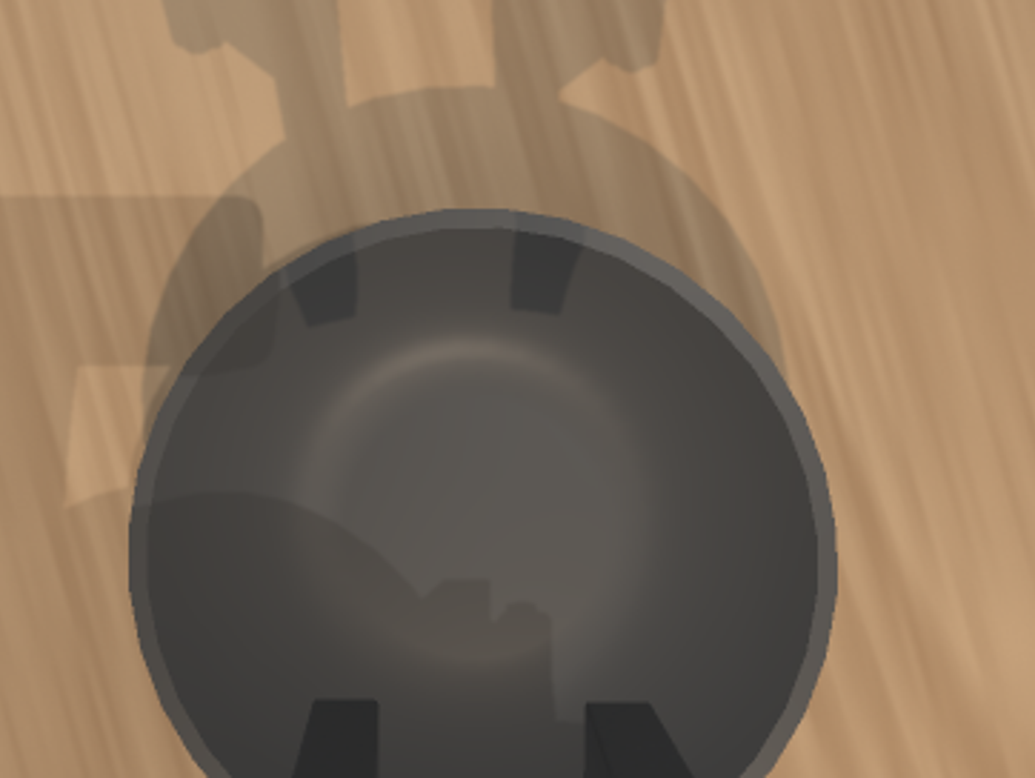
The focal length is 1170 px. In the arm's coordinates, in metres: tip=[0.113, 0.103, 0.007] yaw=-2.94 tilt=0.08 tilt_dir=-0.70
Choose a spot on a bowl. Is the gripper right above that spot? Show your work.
Bowl: pixel (481, 510)
Spot straight below the gripper: (472, 576)
Offset right in the picture: about 0.001 m
Offset up in the picture: about 0.011 m
Picture right, in the arm's axes = (cos(yaw), sin(yaw)) = (cos(-2.94), sin(-2.94)) = (-0.980, -0.200)
Picture up, in the arm's axes = (-sin(yaw), cos(yaw)) = (0.200, -0.980)
Move = offset right * picture right + offset up * picture up = 0.001 * (-0.980, -0.200) + 0.011 * (0.200, -0.980) = (0.001, -0.011) m
New position = tip + move = (0.113, 0.103) + (0.001, -0.011) = (0.114, 0.092) m
Distance to move = sqrt(0.001^2 + (-0.011)^2) = 0.011 m
Lined up (within 0.02 m)? 0.011 < 0.02, so yes
